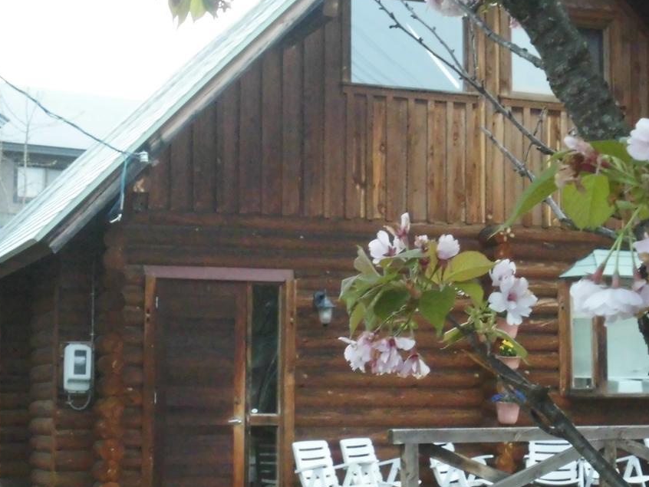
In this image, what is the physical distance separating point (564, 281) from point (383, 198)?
1.86 m

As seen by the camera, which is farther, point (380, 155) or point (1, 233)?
point (1, 233)

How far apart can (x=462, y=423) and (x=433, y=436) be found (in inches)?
112

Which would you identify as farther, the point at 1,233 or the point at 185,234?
the point at 1,233

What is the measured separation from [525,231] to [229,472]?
3.46m

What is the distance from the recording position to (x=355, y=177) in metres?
11.1

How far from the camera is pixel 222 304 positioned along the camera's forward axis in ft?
34.8

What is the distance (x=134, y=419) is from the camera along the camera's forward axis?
10236mm

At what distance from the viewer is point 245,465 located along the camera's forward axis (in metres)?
10.6

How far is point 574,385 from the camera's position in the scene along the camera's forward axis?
451 inches

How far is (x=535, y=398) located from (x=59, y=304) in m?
8.84

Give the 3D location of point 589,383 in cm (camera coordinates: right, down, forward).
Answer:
(244, 129, 1147)

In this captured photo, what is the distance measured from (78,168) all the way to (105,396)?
661 cm

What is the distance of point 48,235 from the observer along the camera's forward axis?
9073 mm

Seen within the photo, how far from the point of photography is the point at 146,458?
33.6ft

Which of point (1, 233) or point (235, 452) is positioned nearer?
point (235, 452)

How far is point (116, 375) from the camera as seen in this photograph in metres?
10.1

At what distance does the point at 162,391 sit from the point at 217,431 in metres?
0.58

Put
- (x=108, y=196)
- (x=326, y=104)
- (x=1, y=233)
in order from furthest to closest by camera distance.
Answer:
(x=1, y=233) → (x=326, y=104) → (x=108, y=196)

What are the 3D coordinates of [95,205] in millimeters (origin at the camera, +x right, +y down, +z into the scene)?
(-1676, -275, 9284)

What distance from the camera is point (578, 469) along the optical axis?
35.4 ft

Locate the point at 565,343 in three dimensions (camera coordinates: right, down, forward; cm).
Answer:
(221, 92, 1145)

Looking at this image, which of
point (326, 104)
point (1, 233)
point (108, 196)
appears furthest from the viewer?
point (1, 233)
